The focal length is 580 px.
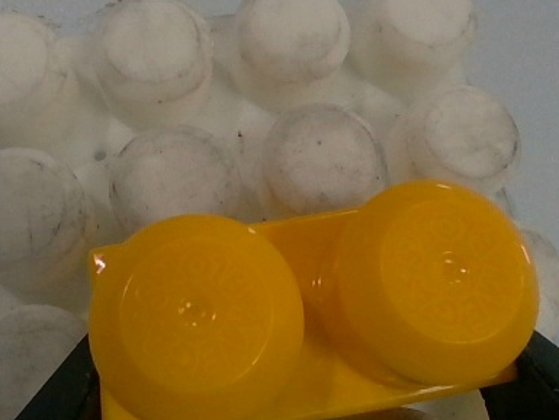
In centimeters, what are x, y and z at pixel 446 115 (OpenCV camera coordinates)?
(3.3, -1.9, 11.6)

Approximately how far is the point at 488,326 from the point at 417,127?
5.2 cm

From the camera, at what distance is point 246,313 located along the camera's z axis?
0.230ft

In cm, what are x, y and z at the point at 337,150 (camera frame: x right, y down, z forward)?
(1.0, -1.1, 10.7)

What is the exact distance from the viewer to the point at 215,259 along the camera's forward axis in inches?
2.84

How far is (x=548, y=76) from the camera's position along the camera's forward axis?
0.563 ft

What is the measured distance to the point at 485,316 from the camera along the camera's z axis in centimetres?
7.5

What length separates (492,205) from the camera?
81 mm

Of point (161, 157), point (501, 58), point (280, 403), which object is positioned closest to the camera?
point (280, 403)

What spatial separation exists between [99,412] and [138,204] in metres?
0.035

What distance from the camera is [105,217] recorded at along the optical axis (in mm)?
111

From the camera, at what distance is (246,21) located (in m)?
0.114

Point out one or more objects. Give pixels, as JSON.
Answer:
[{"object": "yellow block", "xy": [309, 311]}]

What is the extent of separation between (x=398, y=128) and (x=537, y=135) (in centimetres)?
6.5

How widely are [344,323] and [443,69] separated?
0.228ft

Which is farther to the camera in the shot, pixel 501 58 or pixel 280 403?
pixel 501 58

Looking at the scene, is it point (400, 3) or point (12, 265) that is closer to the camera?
point (12, 265)

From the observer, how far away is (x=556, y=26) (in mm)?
177
